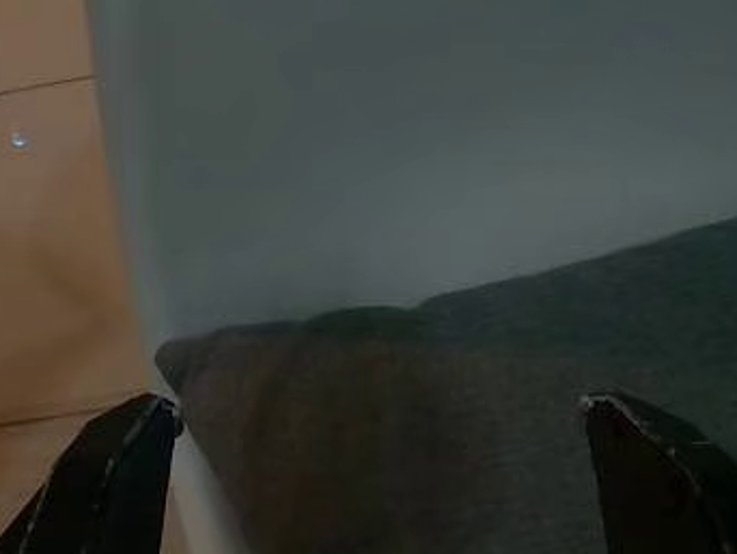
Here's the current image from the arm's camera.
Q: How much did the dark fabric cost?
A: Can't tell from a photo.
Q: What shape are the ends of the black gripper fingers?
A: Tapered, narrowing toward the tips.
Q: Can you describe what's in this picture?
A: A dim, blurry view between two black gripper fingers shows a dark grey-green piece of fabric on a pale surface, with an orange-brown surface crossed by dark lines at the left.
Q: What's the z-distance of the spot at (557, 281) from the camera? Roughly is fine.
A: 39 centimeters
